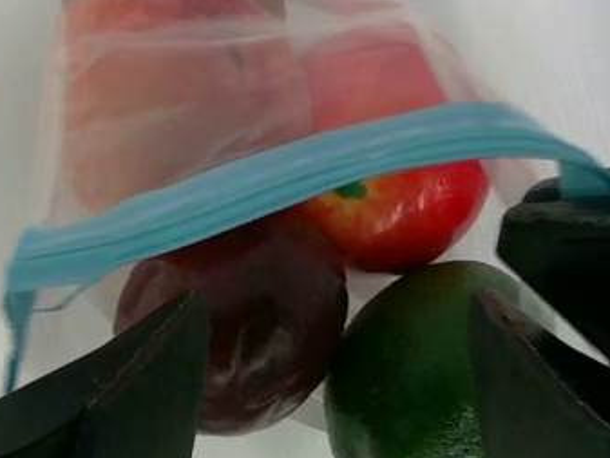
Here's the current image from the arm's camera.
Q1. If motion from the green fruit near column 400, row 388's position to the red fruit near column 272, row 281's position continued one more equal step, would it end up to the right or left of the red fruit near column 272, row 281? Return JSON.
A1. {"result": "left"}

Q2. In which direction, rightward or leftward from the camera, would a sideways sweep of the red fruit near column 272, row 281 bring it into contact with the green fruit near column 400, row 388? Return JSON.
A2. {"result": "rightward"}

